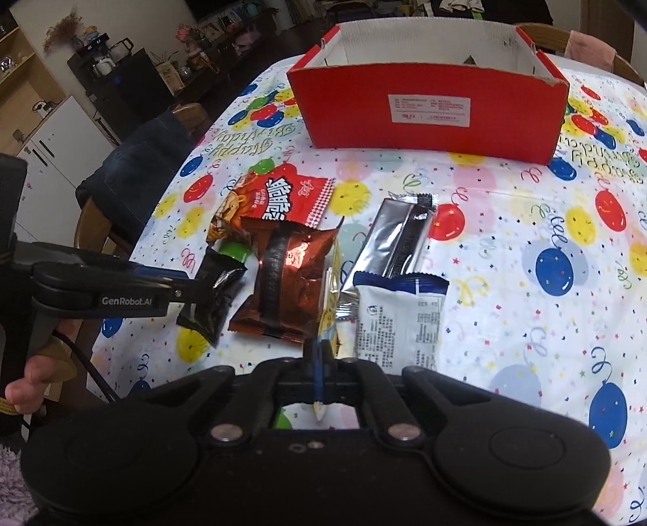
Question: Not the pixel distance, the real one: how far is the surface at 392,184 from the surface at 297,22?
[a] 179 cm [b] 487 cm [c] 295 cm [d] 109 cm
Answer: b

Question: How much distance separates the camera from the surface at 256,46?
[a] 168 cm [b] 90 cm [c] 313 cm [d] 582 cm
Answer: c

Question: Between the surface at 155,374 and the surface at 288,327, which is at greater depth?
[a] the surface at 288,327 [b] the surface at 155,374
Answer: b

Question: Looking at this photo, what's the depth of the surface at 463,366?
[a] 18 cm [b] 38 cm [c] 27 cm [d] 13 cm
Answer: a

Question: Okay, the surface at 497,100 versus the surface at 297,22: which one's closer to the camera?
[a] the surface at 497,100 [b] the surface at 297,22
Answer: a

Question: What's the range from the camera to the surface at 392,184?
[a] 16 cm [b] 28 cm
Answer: b

